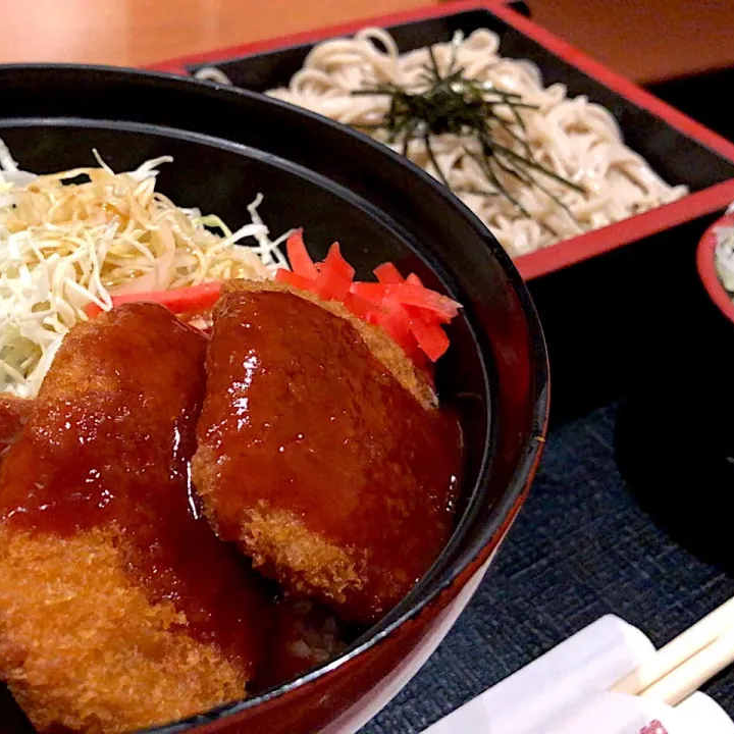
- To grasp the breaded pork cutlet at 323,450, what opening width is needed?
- 6.4 cm
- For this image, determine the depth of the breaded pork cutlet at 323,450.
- 23.2 cm
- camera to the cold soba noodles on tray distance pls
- 46.0 cm
